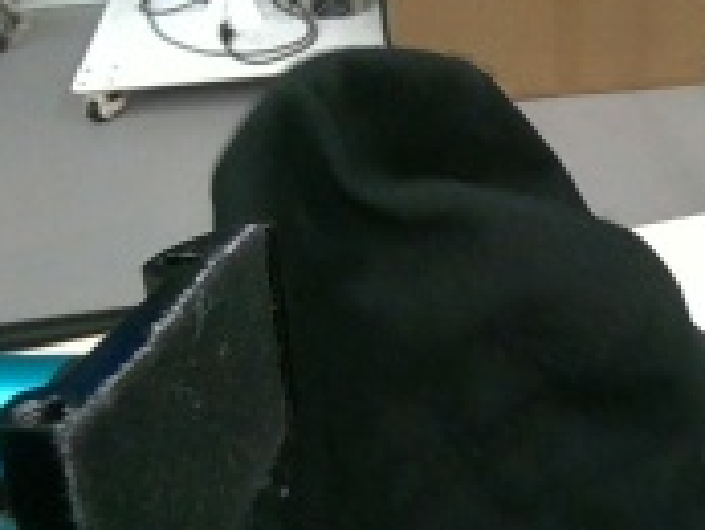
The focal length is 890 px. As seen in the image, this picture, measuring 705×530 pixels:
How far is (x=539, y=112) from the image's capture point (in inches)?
77.57

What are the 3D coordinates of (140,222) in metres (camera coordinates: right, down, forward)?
(-0.387, -0.083, 1.811)

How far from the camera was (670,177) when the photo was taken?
173.3cm

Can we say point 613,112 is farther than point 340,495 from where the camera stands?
Yes

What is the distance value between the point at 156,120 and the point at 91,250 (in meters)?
0.450

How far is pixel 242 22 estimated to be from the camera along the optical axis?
2229 mm

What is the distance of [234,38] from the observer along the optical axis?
86.04 inches

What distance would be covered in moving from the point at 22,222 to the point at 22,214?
0.099 ft

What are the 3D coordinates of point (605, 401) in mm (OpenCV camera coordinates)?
(51, 28, 173)

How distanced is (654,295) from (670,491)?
0.135 feet

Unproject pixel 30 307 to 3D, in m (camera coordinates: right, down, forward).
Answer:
(-0.527, 0.070, 1.658)

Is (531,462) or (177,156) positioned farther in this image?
(177,156)

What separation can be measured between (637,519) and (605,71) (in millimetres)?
1938

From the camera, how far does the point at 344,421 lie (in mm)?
181

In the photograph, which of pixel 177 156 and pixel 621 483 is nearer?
pixel 621 483

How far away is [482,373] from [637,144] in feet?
5.844

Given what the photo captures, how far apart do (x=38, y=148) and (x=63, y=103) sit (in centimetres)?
18.2

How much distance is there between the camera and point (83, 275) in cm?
171.0

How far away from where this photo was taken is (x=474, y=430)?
0.177 metres

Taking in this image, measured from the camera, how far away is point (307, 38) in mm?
2148

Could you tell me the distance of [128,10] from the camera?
93.52 inches
